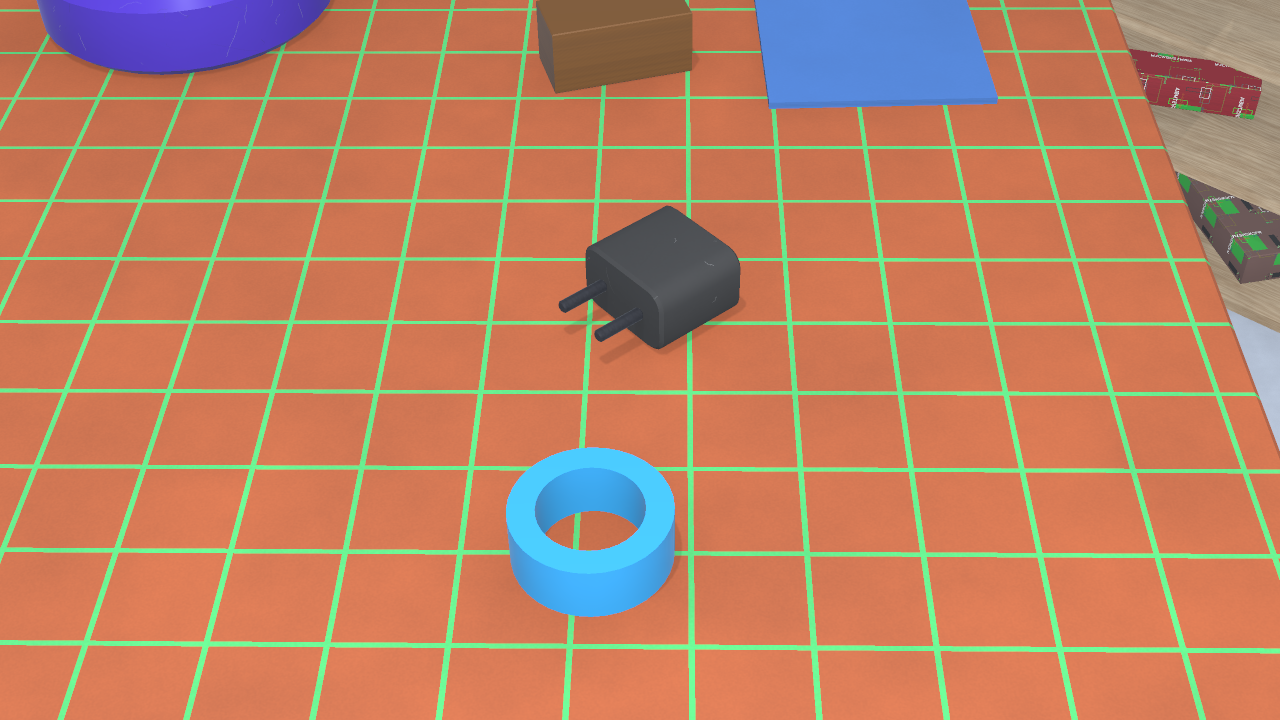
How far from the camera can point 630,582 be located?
0.457 meters

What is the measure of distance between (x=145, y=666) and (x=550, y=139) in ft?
0.886

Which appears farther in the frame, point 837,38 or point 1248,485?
point 837,38

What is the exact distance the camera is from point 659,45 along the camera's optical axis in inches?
25.81

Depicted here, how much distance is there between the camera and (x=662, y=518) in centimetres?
46.4

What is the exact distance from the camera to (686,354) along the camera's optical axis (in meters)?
0.543

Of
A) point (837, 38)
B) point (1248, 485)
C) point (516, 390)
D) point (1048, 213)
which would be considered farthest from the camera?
point (837, 38)

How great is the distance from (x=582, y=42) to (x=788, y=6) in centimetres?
10.5

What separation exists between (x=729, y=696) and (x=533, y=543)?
69 millimetres

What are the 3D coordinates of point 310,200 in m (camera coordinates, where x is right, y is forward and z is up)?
(-0.123, 0.607, 0.059)

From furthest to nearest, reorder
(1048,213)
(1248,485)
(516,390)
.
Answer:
(1048,213), (516,390), (1248,485)

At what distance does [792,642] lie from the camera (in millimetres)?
455

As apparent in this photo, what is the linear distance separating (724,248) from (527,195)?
99 millimetres

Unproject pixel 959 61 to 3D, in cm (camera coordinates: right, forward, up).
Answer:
(13.1, 66.6, 12.2)

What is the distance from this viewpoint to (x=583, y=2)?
65.6 centimetres

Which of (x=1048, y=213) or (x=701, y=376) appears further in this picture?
(x=1048, y=213)

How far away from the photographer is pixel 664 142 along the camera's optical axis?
2.073 feet

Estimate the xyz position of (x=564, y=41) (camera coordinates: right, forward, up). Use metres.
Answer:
(-0.030, 0.642, 0.126)

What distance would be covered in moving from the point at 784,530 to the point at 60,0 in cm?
38.0

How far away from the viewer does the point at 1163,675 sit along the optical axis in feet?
1.461

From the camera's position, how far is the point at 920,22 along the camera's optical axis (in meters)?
0.688

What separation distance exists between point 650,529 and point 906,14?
0.322m
